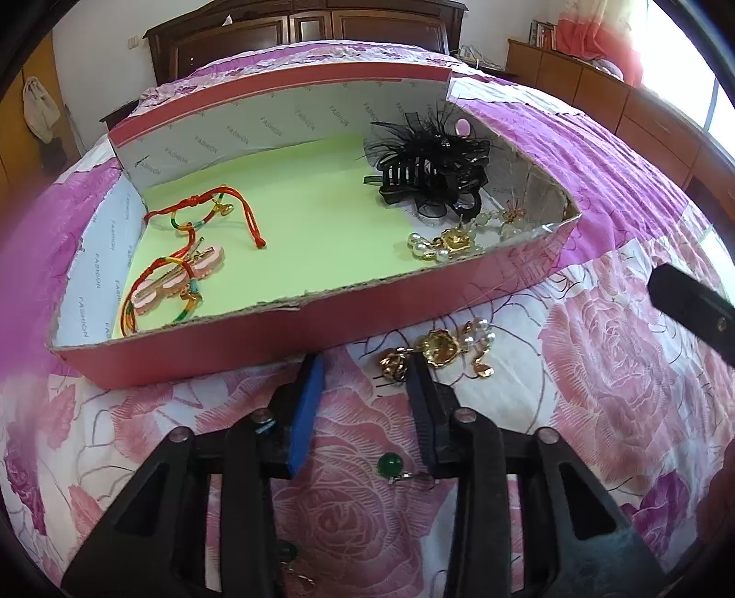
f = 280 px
Between the red box at (221, 354) and the point at (419, 191), the one more in the foreground is the red box at (221, 354).
Comparing the point at (508, 170) and the point at (319, 441), the more distant object is the point at (508, 170).
From the camera's viewpoint, the farther of the point at (487, 183) and the point at (146, 397) is the point at (487, 183).
The range from the camera to the point at (293, 515) is 7.8 cm.
From the lens, the point at (432, 276) is about 9.2 cm away.
The segment joining the point at (293, 515) and the red box at (221, 354) has a length of 6.7 cm.
